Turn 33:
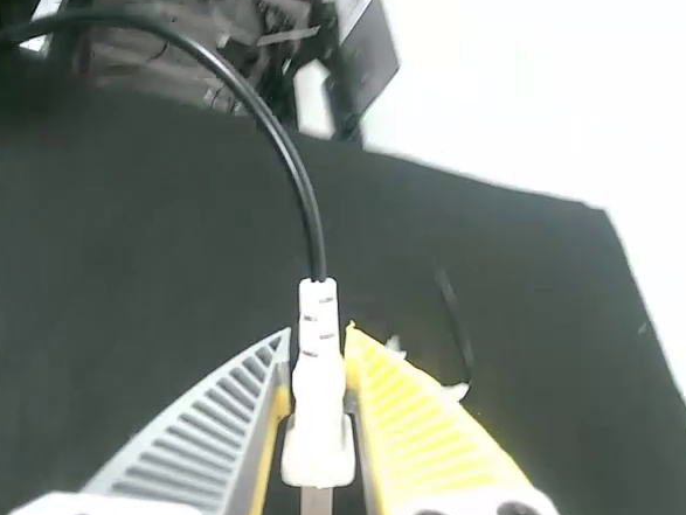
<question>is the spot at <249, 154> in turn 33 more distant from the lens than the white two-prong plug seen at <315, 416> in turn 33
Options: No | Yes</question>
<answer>Yes</answer>
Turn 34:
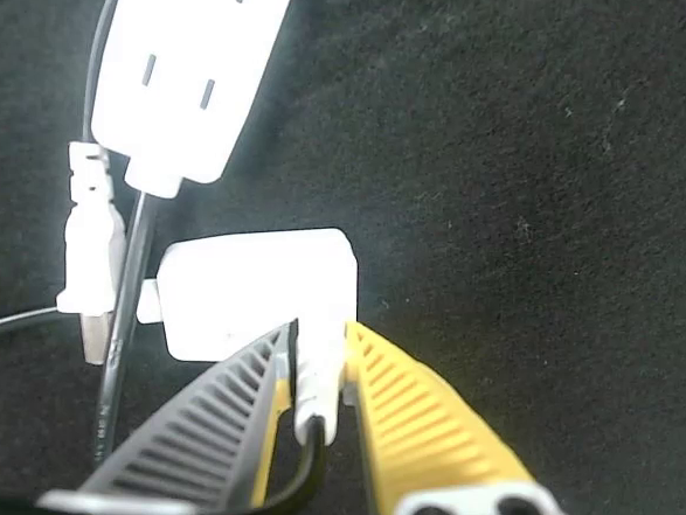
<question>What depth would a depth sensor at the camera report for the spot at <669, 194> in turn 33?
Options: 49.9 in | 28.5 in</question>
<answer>28.5 in</answer>
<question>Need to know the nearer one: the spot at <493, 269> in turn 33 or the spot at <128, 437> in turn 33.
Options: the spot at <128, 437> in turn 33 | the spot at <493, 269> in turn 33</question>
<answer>the spot at <128, 437> in turn 33</answer>
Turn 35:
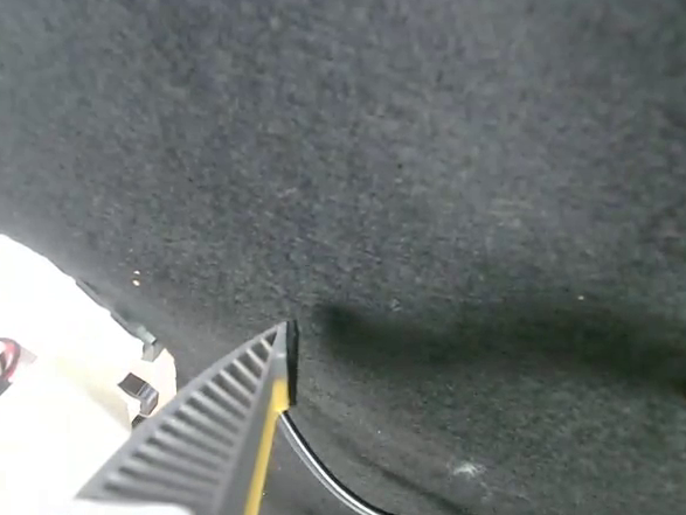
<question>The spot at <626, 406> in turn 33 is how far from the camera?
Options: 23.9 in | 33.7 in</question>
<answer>23.9 in</answer>
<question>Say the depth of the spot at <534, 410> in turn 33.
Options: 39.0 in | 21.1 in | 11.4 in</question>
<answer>21.1 in</answer>
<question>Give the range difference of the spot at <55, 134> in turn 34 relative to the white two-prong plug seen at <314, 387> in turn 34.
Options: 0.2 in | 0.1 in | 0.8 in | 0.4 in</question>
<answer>0.8 in</answer>
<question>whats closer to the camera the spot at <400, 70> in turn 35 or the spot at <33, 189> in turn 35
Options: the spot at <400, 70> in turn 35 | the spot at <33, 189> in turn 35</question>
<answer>the spot at <400, 70> in turn 35</answer>
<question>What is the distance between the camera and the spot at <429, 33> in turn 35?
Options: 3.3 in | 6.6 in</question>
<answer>3.3 in</answer>
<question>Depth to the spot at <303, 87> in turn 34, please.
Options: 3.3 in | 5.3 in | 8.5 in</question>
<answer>5.3 in</answer>
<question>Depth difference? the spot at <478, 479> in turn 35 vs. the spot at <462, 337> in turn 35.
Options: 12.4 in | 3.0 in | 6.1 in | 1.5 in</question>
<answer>1.5 in</answer>
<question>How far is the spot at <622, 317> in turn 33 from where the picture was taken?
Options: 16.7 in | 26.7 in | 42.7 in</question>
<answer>26.7 in</answer>
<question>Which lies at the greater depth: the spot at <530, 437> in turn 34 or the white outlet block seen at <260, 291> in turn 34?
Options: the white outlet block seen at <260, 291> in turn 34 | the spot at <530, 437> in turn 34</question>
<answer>the spot at <530, 437> in turn 34</answer>
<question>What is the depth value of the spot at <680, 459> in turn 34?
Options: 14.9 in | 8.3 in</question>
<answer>8.3 in</answer>
